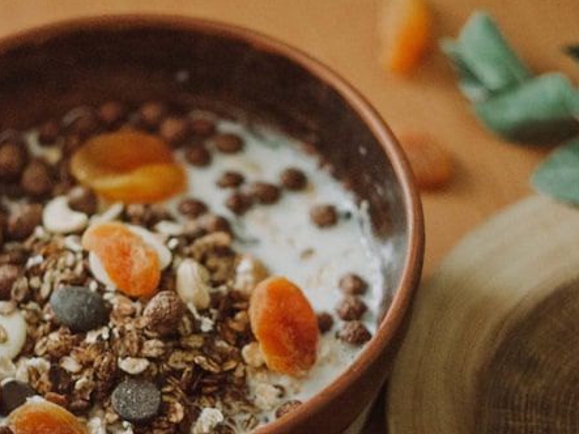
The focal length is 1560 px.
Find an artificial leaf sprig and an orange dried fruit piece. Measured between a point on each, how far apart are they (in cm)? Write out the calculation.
Artificial leaf sprig: at (563, 119), depth ≈ 48.8 cm
Orange dried fruit piece: at (128, 167), depth ≈ 47.1 cm
Gap across the image ≈ 13.6 cm
Depth gap = 48.8 − 47.1 = 1.7 cm
Straight-line distance = √(gap across the image² + depth gap²) = √(13.6² + 1.7²) = 13.7 cm
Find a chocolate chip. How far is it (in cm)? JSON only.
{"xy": [79, 307], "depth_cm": 42.0}
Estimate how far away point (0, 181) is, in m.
0.47
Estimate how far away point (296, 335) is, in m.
0.42
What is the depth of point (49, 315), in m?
0.42
